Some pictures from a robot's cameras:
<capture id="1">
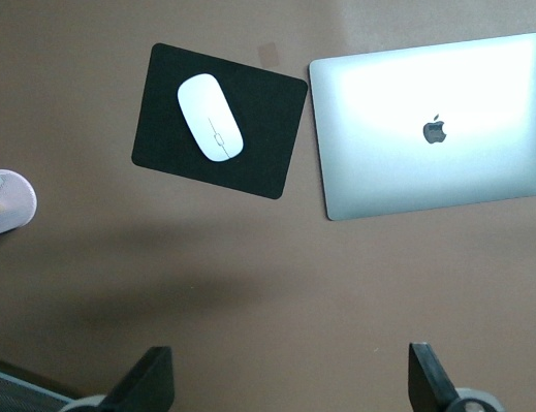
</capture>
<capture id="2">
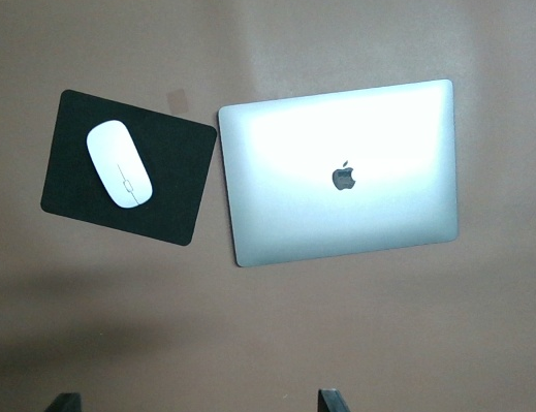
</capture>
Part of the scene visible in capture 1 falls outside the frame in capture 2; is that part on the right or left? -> left
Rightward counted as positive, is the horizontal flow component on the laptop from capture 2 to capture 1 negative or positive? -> positive
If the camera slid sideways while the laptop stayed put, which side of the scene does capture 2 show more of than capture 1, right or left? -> right
